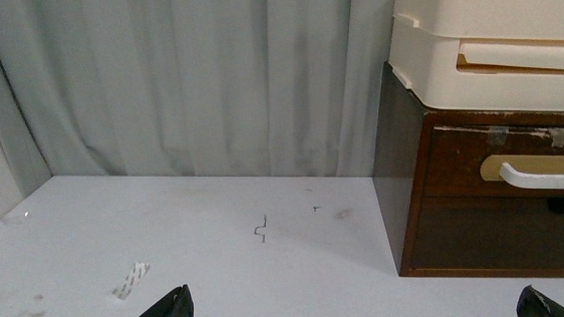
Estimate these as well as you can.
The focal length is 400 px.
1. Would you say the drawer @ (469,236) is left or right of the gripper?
right
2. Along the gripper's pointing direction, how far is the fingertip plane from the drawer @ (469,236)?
12.2in
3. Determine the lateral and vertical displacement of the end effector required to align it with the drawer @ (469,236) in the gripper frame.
7.0in to the right, 7.6in down
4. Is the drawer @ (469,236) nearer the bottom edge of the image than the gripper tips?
no
